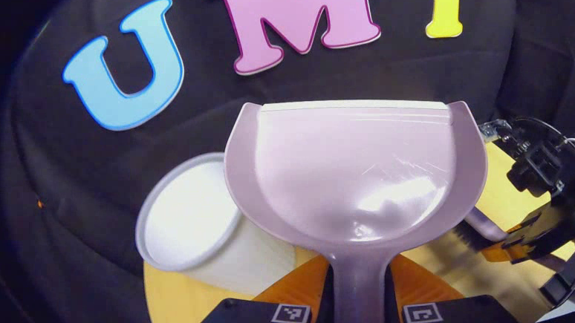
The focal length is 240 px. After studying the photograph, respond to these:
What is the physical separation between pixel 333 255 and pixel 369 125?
0.103 meters

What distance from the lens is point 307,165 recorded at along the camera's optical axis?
166 millimetres

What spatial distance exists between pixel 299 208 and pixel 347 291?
73 millimetres

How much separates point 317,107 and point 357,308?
149 millimetres

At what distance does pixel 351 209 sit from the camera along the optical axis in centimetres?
15.0

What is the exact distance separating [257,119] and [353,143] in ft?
0.250

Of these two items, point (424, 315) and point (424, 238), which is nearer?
point (424, 315)

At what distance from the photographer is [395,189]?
14.6cm

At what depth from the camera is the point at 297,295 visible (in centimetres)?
9.0

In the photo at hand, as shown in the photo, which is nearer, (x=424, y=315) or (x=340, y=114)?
(x=424, y=315)

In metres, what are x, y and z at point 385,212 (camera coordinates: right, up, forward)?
(0.063, -0.039, 0.142)

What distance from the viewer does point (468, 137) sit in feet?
0.443

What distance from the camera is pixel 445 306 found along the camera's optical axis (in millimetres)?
56

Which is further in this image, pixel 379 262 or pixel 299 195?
pixel 299 195

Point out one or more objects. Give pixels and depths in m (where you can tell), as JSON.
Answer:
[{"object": "ribbed white plastic garbage bin", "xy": [192, 233]}, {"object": "empty glossy lilac plastic dustpan", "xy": [356, 170], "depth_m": 0.157}]

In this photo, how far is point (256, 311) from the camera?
7.3 cm

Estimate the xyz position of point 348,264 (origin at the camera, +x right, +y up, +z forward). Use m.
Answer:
(0.029, -0.061, 0.110)

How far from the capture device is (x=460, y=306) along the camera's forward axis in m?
0.053
